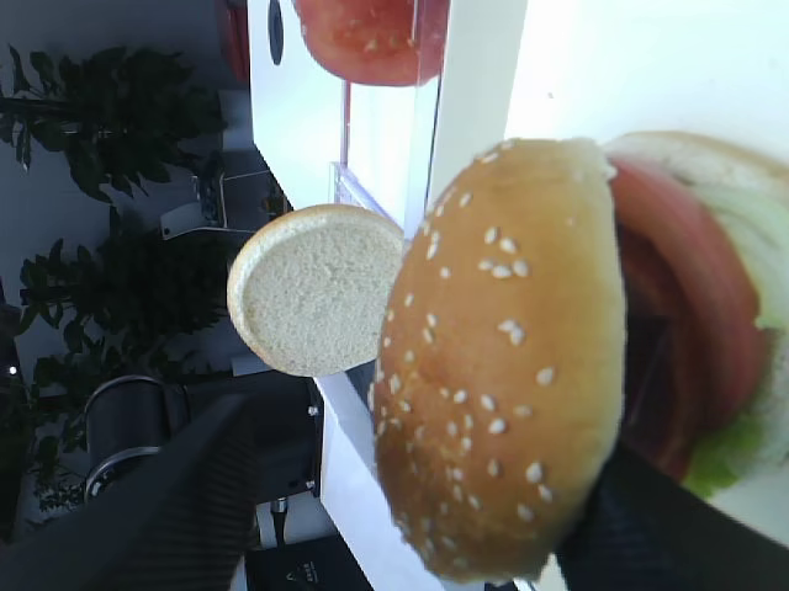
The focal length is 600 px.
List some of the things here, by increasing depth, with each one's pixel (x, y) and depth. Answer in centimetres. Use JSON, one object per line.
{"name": "bottom burger bun", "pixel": [746, 192], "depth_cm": 11.2}
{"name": "red tomato slice", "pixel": [650, 202], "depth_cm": 11.7}
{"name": "green lettuce leaf", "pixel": [714, 467], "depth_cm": 12.4}
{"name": "red tomato", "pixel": [369, 42], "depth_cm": 22.0}
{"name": "bottom burger bun", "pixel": [308, 293], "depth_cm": 27.9}
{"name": "green leafy plant", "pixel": [117, 116], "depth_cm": 304.7}
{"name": "green leafy plant", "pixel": [143, 288], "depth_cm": 350.5}
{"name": "green leafy plant", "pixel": [56, 495], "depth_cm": 369.6}

